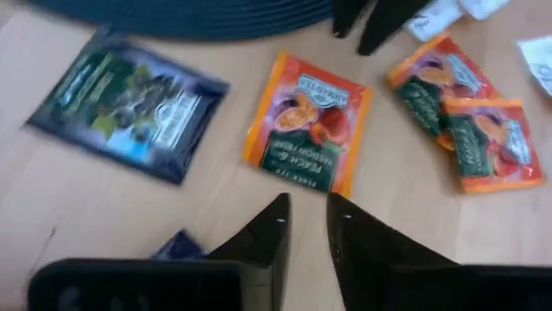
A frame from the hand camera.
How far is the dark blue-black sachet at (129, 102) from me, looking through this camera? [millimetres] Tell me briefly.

The camera sees the dark blue-black sachet at (129, 102) at a depth of 145 mm.

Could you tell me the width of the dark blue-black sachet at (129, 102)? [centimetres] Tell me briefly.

Measured across, the dark blue-black sachet at (129, 102) comes to 8 cm.

